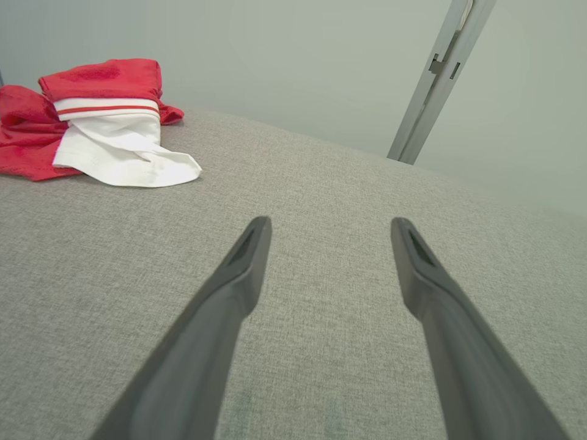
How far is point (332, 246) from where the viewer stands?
0.249 meters

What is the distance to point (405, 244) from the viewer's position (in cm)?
8.8

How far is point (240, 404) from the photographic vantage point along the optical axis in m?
0.159

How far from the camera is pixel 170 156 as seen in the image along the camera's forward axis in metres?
0.280

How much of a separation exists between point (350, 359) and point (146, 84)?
319mm

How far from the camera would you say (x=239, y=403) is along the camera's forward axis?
159 mm

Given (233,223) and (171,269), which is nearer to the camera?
(171,269)

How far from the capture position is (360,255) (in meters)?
0.249

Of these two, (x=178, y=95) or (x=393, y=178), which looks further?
(x=178, y=95)

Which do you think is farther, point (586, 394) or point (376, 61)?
point (376, 61)

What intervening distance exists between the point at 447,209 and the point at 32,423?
377mm

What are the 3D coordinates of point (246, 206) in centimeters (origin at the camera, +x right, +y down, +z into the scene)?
(-4.1, -1.2, 26.8)

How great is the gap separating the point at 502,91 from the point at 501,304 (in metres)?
0.599

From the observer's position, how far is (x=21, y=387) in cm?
14.9

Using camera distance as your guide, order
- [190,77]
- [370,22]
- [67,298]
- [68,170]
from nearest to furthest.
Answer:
[67,298] → [68,170] → [370,22] → [190,77]

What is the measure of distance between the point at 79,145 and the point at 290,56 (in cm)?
49.5

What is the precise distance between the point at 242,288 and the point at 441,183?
1.326 ft

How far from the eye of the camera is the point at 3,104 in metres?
0.261

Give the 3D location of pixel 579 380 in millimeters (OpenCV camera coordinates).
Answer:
(211, 120, 195)

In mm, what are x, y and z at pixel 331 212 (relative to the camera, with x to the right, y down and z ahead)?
(37, -7, 284)

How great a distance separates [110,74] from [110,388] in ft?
0.974

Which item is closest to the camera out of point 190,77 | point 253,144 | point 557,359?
point 557,359

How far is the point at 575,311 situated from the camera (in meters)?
0.244
